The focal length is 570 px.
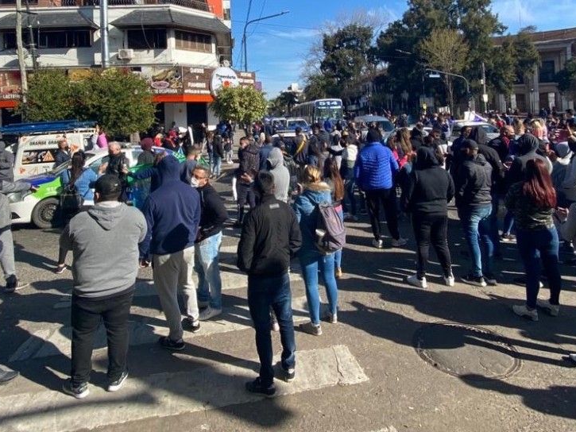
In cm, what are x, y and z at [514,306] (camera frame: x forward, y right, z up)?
(595, 236, -94)

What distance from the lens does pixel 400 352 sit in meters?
4.99

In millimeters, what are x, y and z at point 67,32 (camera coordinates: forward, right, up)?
(32412, -12521, 10468)

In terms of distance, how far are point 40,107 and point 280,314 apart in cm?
2102

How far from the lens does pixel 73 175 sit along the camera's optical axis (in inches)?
350

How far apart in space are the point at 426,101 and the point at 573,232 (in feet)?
168

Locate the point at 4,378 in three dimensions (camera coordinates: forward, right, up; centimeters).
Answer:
(455, -227, -130)

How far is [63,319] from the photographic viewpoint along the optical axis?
239 inches

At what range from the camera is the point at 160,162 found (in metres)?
5.39

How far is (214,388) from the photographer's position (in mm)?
4393

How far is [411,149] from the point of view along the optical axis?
1022 centimetres

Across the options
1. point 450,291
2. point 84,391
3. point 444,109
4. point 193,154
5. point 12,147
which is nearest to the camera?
point 84,391

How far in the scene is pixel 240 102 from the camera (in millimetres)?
26089

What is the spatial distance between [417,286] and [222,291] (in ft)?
7.66

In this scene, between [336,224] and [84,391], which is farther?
[336,224]

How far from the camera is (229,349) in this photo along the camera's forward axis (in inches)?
202

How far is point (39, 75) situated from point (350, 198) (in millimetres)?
17159

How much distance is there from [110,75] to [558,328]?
67.4 ft

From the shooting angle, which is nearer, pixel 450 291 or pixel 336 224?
pixel 336 224

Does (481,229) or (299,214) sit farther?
(481,229)

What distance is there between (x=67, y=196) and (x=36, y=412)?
5.43 m

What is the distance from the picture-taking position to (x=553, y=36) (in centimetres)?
6487

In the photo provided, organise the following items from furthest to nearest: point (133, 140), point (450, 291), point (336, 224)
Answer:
1. point (133, 140)
2. point (450, 291)
3. point (336, 224)
